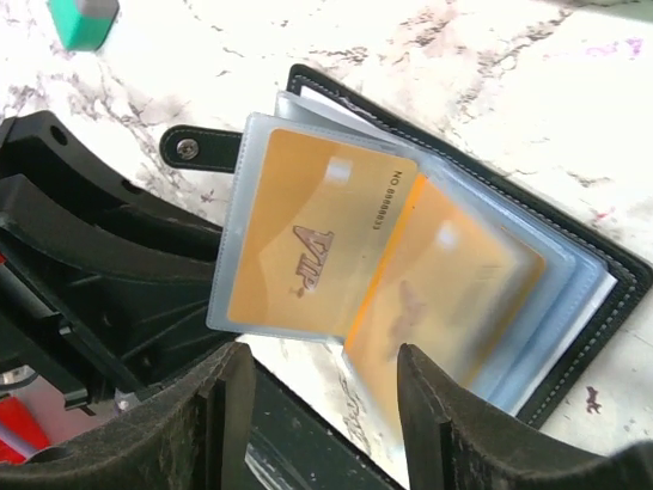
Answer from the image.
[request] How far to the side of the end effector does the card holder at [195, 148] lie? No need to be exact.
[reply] It comes to 56 millimeters to the left.
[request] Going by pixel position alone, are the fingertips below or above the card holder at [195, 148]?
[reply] The fingertips appear below the card holder at [195, 148] in the photo.
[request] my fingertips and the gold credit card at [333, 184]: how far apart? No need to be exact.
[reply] The fingertips are 63 millimeters from the gold credit card at [333, 184].
